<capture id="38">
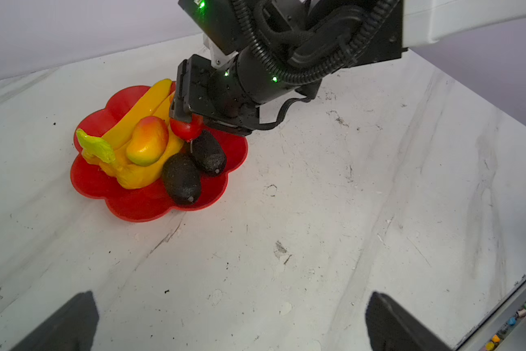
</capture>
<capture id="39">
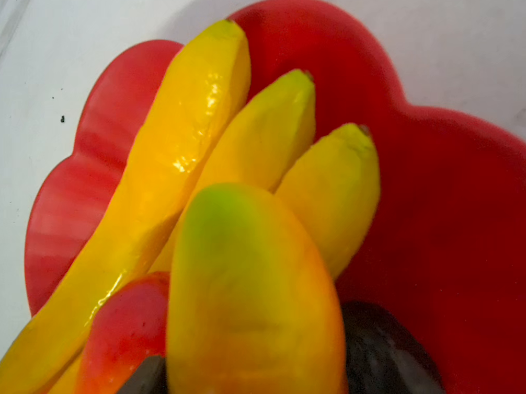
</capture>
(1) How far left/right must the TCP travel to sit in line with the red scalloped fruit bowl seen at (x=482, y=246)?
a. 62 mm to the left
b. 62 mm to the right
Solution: b
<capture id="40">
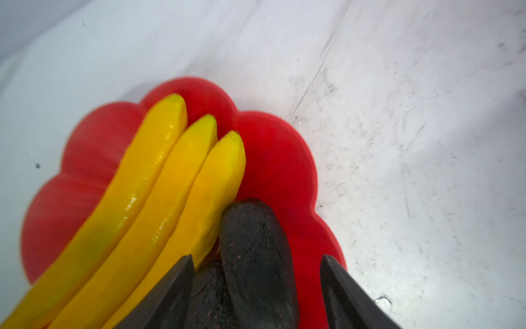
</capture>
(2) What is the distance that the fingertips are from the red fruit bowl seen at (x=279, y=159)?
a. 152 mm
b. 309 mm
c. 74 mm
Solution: c
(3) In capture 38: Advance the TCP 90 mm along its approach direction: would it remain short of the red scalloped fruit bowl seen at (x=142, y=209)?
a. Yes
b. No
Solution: a
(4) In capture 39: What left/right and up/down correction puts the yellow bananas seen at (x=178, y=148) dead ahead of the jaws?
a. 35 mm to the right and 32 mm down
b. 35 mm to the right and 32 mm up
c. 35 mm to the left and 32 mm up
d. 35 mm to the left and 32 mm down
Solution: c
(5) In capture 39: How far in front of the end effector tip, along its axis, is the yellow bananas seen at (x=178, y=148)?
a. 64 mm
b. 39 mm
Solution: a
